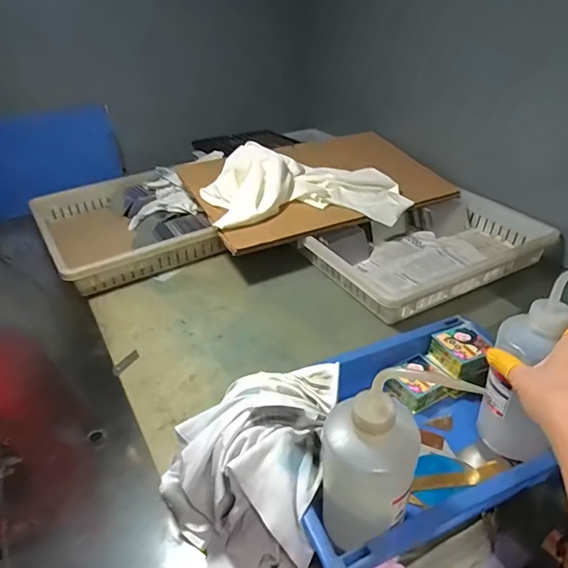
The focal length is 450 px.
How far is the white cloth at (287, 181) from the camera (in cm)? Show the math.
Edges: (200, 190), (399, 187)
Physical size: about 37.6 cm
Apparent size = sqrt((399 - 200)^2 + (190 - 187)^2) = 199 px
Depth = focal length * physical size / apparent size = 450 * 37.6 / 199 = 85.0 cm
